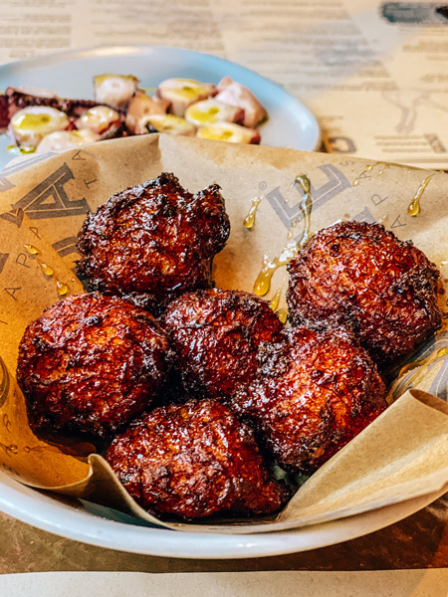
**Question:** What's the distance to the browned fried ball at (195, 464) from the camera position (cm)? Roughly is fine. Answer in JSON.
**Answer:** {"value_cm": 25}

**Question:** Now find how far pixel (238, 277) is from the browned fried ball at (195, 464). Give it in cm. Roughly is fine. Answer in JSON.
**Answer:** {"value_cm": 10}

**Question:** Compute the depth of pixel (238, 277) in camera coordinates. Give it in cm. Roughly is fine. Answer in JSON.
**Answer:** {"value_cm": 34}

